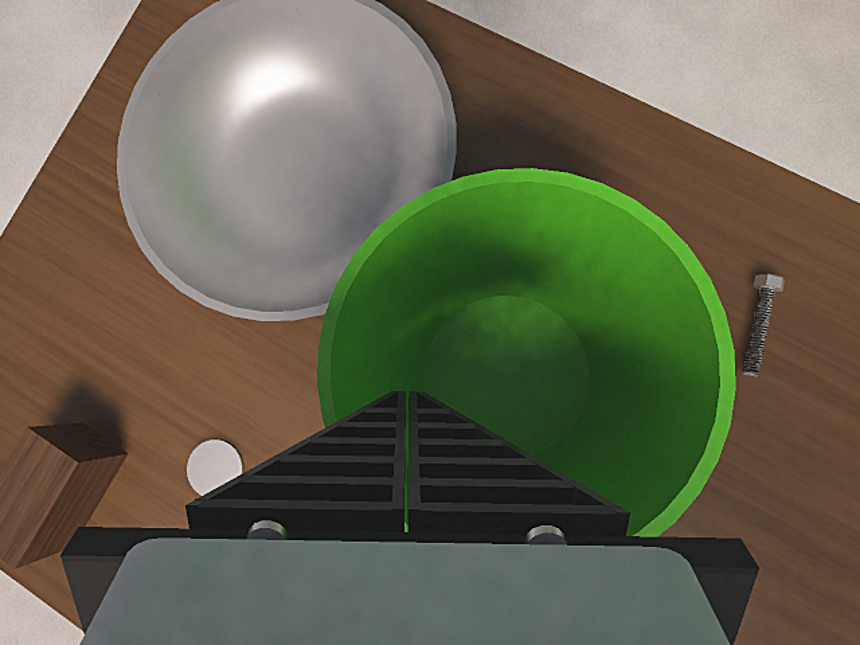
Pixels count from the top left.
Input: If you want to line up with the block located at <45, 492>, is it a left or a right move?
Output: My answer: left.
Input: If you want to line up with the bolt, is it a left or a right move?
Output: My answer: right.
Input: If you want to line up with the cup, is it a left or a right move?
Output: My answer: right.
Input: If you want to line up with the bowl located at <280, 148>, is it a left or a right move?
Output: My answer: left.
